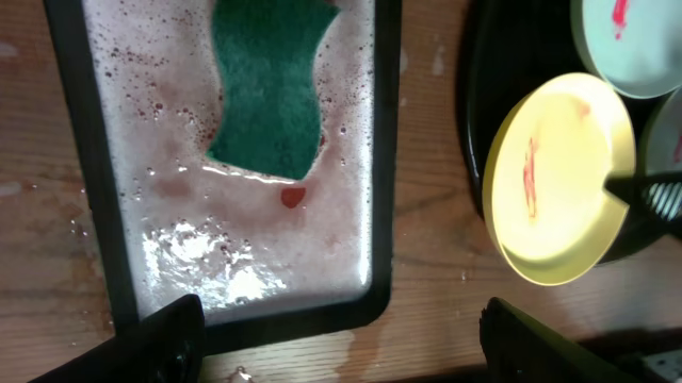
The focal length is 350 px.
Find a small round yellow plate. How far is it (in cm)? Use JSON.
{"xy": [562, 148], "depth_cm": 32.3}
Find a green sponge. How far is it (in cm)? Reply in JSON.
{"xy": [269, 31], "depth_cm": 20.4}
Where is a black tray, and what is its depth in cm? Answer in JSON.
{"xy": [242, 334], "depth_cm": 25.6}
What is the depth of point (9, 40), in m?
0.192
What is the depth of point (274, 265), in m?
0.264
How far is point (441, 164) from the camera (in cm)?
29.7
